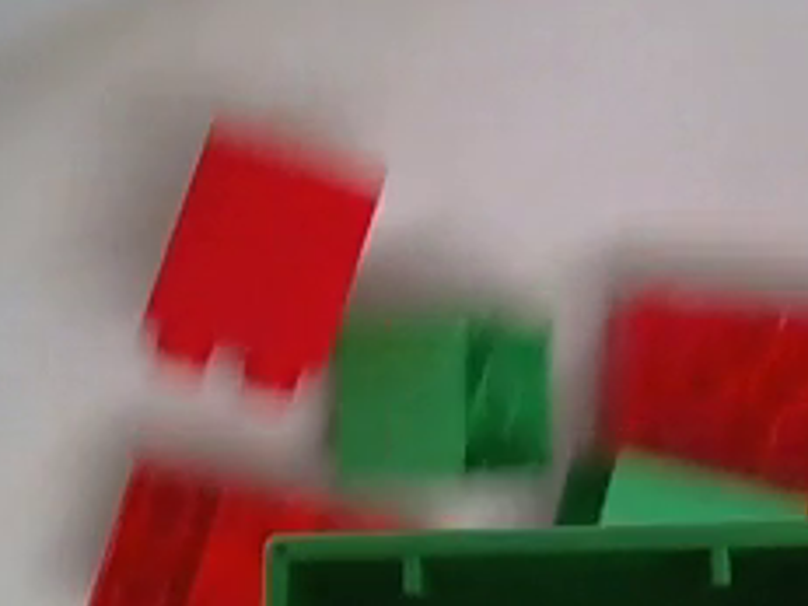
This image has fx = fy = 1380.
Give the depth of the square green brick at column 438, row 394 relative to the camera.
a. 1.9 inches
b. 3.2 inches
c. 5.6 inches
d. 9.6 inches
d

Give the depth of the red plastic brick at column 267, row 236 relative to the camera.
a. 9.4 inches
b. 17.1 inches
a

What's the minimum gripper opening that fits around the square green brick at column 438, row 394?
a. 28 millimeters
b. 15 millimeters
a

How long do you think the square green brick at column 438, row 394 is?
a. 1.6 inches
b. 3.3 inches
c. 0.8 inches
a

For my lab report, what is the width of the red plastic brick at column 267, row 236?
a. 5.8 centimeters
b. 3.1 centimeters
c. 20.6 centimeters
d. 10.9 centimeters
b

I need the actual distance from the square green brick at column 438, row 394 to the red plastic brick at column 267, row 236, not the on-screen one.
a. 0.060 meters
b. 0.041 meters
b

